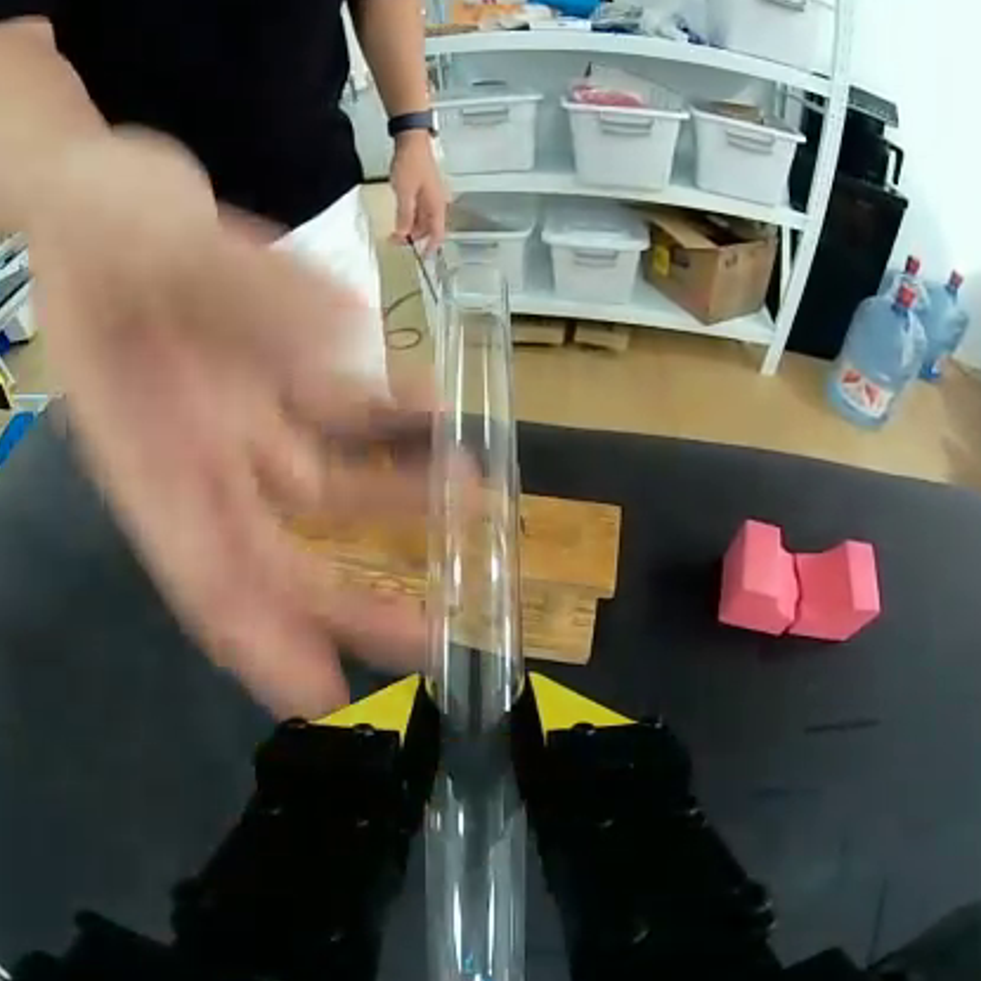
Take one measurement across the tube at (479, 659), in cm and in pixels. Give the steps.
Actual size: about 1.9 cm
Endpoints: (429, 659), (521, 659)
Size in pixels = 521 - 429 = 92 px
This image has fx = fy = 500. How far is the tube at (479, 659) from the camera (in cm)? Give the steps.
Distance = focal length * actual size / size in pixels = 500 * 1.9 / 92 = 10.3 cm
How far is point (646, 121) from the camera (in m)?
0.87
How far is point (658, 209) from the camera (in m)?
1.30
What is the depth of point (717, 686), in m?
0.22
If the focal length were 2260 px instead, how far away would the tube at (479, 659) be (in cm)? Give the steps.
Distance = focal length * actual size / size in pixels = 2260 * 1.9 / 92 = 46.7 cm
